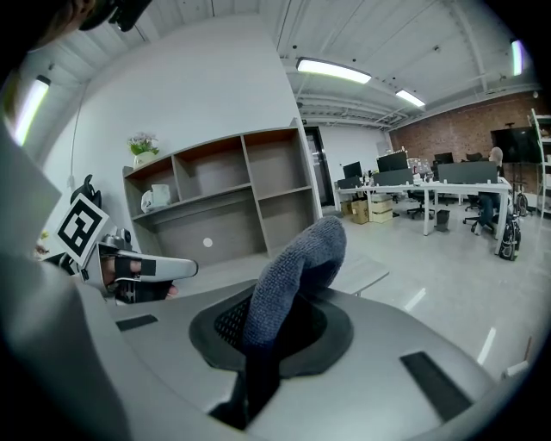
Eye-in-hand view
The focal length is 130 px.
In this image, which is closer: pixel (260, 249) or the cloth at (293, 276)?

The cloth at (293, 276).

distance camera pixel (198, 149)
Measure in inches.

19 inches.

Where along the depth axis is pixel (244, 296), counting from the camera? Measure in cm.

7 centimeters.

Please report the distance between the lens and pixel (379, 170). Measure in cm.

192 centimeters.

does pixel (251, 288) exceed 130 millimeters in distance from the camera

No.

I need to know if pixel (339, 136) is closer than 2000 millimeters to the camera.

No.

